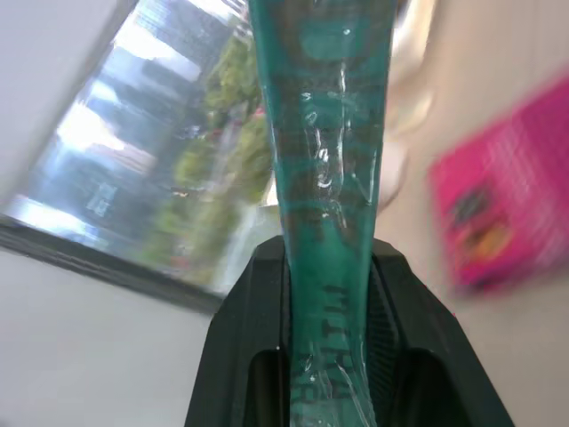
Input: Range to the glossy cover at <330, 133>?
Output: Around 7.2 cm
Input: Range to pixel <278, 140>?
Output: Around 7.2 cm
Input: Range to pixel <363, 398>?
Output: Around 7.7 cm
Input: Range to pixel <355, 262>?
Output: Around 7.3 cm
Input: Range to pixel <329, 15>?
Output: Around 6.9 cm
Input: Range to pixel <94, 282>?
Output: Around 66.8 cm
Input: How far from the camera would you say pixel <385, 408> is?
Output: Around 6.9 cm
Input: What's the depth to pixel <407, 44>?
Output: Around 43.6 cm
